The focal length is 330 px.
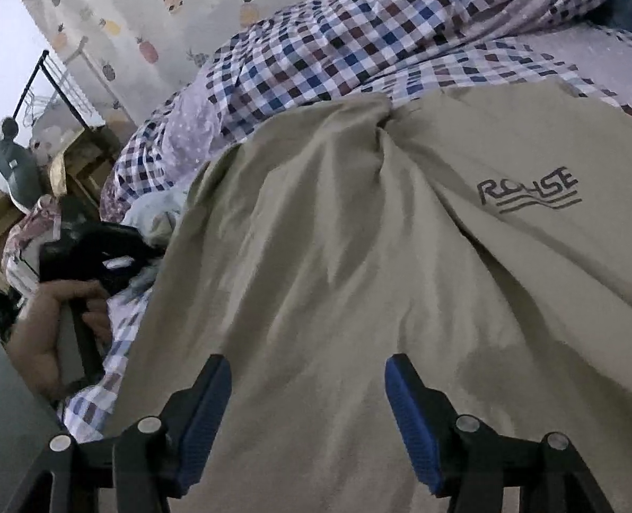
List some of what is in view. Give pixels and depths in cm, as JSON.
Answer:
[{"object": "bunched checked quilt", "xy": [342, 41], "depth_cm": 56.1}]

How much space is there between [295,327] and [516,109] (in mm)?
314

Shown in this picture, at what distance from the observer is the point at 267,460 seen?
14.3cm

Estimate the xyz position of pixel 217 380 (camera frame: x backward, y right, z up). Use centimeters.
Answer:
(-9.7, -3.2, -4.0)

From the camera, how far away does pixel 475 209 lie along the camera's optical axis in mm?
201

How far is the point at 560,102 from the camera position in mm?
252

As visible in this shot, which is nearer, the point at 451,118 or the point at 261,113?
the point at 451,118

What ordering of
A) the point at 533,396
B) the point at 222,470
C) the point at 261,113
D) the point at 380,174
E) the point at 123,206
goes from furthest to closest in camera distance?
the point at 123,206
the point at 261,113
the point at 380,174
the point at 222,470
the point at 533,396

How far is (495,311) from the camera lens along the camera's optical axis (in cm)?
14.9

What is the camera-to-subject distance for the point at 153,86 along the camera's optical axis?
3.775ft

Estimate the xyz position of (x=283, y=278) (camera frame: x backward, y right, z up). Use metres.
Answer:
(-0.225, -0.023, -0.015)

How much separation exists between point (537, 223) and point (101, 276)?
38.1cm

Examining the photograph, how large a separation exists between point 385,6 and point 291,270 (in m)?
0.60

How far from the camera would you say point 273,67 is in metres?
0.62

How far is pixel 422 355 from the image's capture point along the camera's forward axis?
155 millimetres

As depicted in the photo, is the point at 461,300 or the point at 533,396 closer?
the point at 533,396

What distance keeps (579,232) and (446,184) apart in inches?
4.52

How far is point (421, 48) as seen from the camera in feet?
1.74
